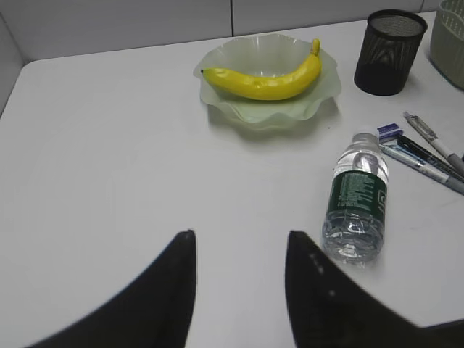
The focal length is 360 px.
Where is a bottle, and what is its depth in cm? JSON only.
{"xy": [355, 217], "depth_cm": 35.1}
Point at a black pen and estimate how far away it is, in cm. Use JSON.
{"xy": [403, 141], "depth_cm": 48.6}
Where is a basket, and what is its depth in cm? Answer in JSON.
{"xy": [446, 43], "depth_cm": 56.3}
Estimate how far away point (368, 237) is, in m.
0.343
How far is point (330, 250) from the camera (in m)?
0.376
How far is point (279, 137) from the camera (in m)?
0.514
